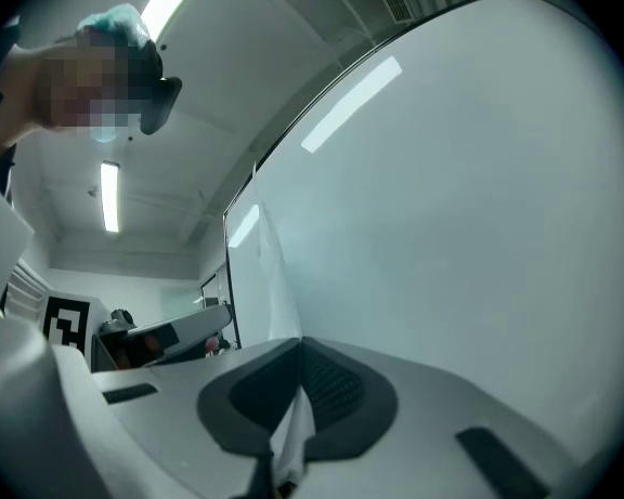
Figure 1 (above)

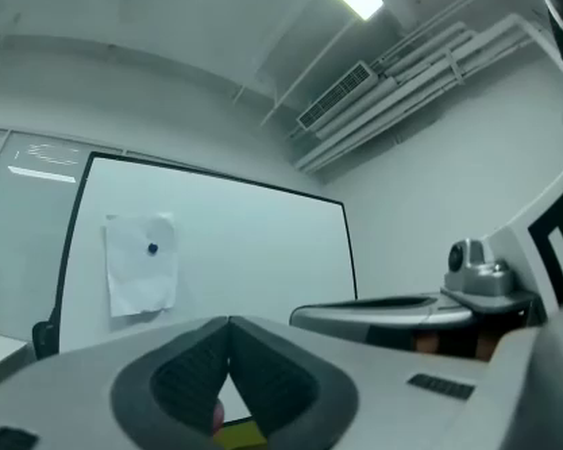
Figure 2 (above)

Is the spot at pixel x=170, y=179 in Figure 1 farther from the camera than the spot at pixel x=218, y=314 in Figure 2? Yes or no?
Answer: yes
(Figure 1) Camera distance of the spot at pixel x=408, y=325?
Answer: 0.151 metres
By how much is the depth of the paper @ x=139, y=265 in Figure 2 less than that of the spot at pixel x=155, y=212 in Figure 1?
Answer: 1.477 metres
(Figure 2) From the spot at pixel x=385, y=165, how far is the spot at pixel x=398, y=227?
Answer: 0.718 metres
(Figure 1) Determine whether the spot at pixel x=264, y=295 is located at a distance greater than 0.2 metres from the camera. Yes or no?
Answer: yes
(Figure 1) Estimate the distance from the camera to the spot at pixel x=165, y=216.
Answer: 2.126 metres
